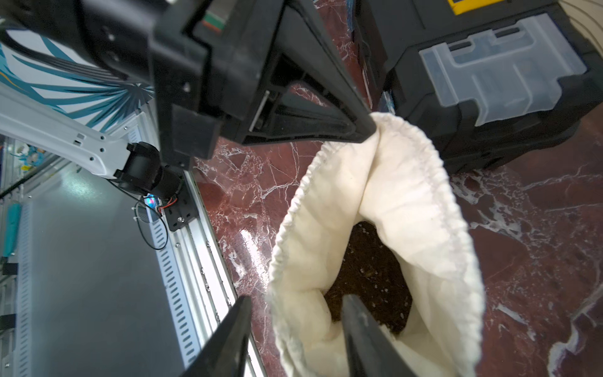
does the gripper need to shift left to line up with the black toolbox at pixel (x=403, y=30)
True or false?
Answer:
false
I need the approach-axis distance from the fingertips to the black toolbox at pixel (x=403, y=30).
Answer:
approximately 26.8cm
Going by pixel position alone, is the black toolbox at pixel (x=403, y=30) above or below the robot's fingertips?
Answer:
above
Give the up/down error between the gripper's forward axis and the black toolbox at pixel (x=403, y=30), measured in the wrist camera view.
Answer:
up by 13.3cm
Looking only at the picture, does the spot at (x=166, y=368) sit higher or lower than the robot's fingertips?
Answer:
lower
